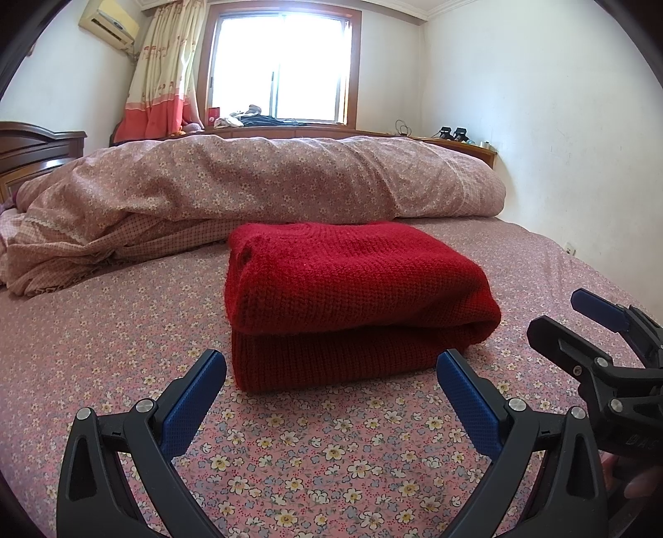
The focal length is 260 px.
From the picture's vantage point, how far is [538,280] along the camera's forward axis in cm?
30.8

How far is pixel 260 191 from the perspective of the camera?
0.337 m

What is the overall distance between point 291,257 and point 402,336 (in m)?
0.099

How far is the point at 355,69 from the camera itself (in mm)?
1874

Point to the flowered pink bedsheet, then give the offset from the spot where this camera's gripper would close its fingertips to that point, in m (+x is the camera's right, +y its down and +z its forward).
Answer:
(310,455), offset (-0.013, 0.075, -0.010)

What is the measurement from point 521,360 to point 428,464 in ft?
0.480

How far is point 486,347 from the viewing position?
201mm

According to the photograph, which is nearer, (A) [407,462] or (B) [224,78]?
(A) [407,462]

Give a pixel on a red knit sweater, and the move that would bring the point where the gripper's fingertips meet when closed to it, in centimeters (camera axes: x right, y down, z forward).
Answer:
[352,298], offset (1.1, -2.1, 0.4)

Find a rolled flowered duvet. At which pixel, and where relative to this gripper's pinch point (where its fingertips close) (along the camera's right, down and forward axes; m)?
[269,182], offset (-0.091, -0.167, 0.209)

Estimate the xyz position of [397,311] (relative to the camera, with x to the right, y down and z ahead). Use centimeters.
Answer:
(4.0, 2.4, 14.8)

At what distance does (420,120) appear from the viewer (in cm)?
219.2

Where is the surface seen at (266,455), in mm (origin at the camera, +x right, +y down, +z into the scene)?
(-40, 111, 117)

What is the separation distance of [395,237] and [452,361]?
0.418 ft

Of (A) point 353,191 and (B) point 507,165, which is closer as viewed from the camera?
(A) point 353,191

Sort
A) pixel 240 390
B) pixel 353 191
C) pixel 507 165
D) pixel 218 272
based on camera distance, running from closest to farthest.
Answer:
pixel 240 390
pixel 218 272
pixel 353 191
pixel 507 165

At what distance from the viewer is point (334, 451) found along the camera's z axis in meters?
0.123

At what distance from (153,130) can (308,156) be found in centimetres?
215.5

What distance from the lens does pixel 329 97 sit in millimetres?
2063

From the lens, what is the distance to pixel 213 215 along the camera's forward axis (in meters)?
0.313
